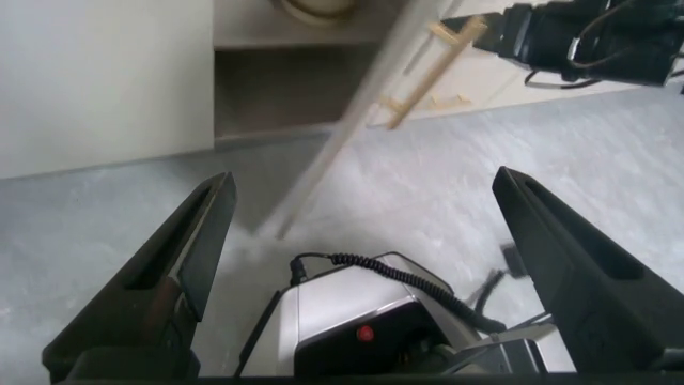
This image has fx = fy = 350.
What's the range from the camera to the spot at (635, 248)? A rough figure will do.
126cm

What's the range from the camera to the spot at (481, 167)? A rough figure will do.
114cm

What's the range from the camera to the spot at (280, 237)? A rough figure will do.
86cm

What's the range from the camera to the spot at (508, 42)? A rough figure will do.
33cm

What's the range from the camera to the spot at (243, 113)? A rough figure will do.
77cm

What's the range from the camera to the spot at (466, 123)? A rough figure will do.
118cm

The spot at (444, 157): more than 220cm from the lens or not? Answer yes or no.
No

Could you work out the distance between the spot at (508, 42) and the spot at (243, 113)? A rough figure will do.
58cm

